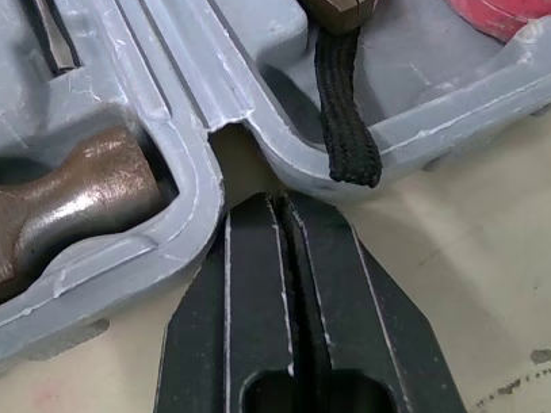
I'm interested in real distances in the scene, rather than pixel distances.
The Euclidean distance from the spot at (404,183) to the spot at (351,183) measures 1.0 in.
The estimated distance from the spot at (355,289) to the spot at (435,301) is 1.2 in.
Straight-line distance, the spot at (110,378) to the spot at (79,23): 2.6 in.
The estimated depth of the spot at (404,183) from the camera is 4.1 in.
From the camera's viewpoint, the closer of the spot at (355,289) and the spot at (79,23) is the spot at (355,289).
